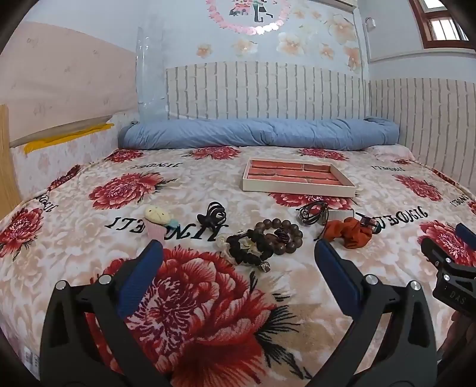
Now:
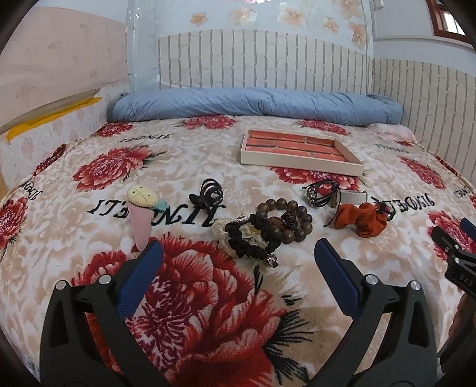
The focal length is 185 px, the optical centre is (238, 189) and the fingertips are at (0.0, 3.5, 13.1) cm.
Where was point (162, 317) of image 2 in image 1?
[171, 308]
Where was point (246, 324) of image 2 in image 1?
[241, 314]
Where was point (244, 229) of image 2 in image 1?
[243, 241]
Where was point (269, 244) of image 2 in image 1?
[263, 253]
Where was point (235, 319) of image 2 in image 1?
[232, 310]
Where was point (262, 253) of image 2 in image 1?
[256, 260]
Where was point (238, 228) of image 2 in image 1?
[237, 240]
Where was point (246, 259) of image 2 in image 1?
[244, 266]
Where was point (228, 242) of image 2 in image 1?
[228, 251]
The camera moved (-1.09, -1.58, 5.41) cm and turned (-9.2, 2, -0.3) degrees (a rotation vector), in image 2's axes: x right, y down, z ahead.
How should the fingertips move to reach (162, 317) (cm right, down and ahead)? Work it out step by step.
Match in image 1: (171, 308)
Lens distortion: too large to triangulate
Depth ≈ 14.0 cm
Right of the camera ≈ -7.5 cm
Down from the camera ≈ 12.7 cm
Offset = (right, down, depth) - fingertips = (-7.5, 12.7, 14.0) - (0.0, 3.5, 13.1) = (-7.5, 9.2, 0.9) cm
Would closing now pinch that exact spot? no
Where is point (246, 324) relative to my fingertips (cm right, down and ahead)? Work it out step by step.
Match in image 1: (241, 314)
Lens distortion: too large to triangulate
Depth ≈ 14.2 cm
Right of the camera ≈ 0.8 cm
Down from the camera ≈ 12.9 cm
Offset = (right, down, depth) - fingertips = (0.8, 12.9, 14.2) - (0.0, 3.5, 13.1) = (0.8, 9.4, 1.1) cm
Would closing now pinch that exact spot? no
